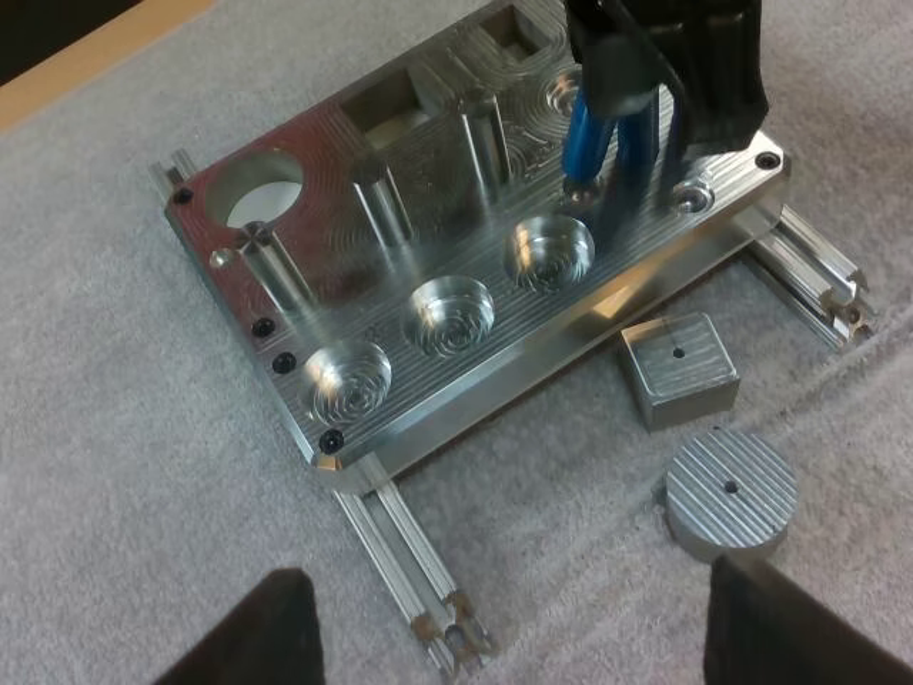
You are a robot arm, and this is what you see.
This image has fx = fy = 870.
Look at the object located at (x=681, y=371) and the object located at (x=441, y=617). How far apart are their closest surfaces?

Roughly 10.5 cm

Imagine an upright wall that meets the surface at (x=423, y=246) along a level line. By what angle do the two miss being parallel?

Roughly 88°

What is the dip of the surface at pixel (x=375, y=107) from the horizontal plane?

Roughly 82°

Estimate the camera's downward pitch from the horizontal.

Roughly 58°

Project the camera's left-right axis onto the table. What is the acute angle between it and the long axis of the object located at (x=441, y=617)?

Roughly 59°

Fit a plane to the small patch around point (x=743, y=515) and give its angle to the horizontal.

Roughly 3°

